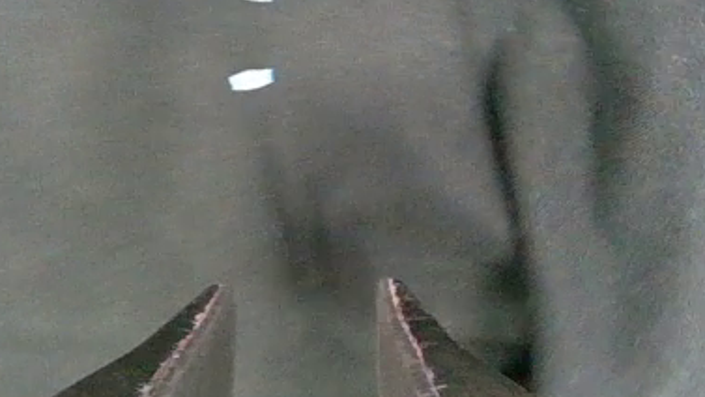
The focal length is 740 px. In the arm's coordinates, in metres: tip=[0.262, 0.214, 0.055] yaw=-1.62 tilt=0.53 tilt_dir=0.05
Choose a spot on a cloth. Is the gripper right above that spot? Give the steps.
Cloth: at (311, 229)
Where the gripper would land: (317, 241)
Offset right in the image: about -0.001 m
Offset up in the image: about 0.003 m
Image right, in the arm's axes = (cos(yaw), sin(yaw)) = (cos(-1.62), sin(-1.62)) = (-0.049, -0.999)
Image up, in the arm's axes = (-sin(yaw), cos(yaw)) = (0.999, -0.049)
Move = offset right * image right + offset up * image up = -0.001 * (-0.049, -0.999) + 0.003 * (0.999, -0.049) = (0.003, 0.001) m
New position = tip + move = (0.262, 0.214) + (0.003, 0.001) = (0.265, 0.215) m
Length of the move = sqrt(0.003^2 + 0.001^2) = 0.003 m
Lined up (within 0.02 m)? 0.003 < 0.02, so yes
